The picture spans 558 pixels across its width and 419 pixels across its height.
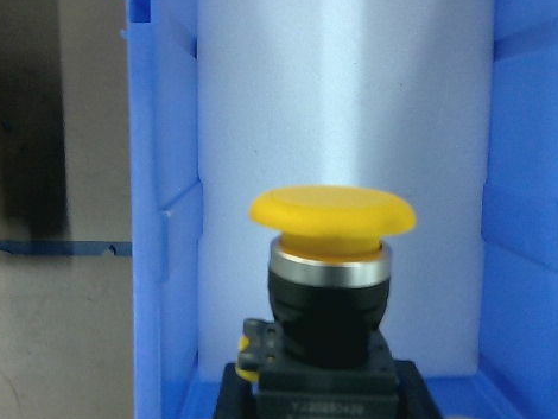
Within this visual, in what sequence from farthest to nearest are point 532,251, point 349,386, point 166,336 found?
point 532,251, point 166,336, point 349,386

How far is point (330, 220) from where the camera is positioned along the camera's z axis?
0.137 metres

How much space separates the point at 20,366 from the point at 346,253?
32.3 centimetres

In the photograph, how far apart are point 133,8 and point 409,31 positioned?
0.174 m

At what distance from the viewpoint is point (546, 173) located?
27.0cm

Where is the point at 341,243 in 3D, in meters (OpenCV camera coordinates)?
(0.015, 0.009, 0.137)

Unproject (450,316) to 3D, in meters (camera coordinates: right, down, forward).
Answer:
(0.107, 0.067, 0.346)

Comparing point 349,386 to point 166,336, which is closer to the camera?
point 349,386

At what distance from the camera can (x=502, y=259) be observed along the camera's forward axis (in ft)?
1.034

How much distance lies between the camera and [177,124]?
267 millimetres

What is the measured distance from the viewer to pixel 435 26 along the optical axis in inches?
12.69

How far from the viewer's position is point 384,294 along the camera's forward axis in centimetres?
14.3

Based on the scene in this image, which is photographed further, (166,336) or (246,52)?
(246,52)

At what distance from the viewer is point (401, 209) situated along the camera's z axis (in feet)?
0.503

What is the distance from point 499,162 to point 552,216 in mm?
63

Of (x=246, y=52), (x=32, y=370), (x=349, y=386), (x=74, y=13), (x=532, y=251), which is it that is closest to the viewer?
(x=349, y=386)

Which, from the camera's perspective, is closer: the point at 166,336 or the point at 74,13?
the point at 166,336

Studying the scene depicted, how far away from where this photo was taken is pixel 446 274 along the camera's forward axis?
1.122ft

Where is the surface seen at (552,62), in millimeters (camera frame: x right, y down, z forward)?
(131, -71, 263)

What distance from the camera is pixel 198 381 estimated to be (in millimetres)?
337

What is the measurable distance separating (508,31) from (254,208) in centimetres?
22.3

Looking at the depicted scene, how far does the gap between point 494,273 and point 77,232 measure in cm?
26.3
